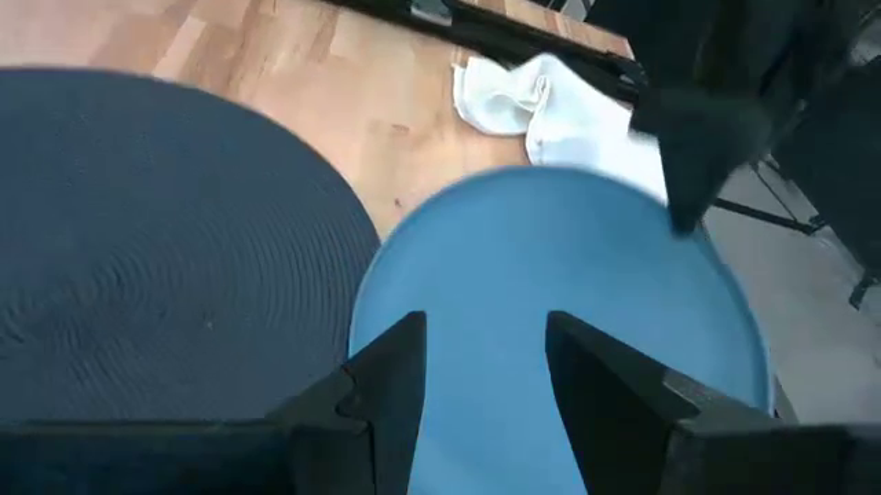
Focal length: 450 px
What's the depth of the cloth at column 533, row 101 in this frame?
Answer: 49.4 cm.
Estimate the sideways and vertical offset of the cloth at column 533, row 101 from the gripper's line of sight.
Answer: 8.8 cm right, 3.7 cm up.
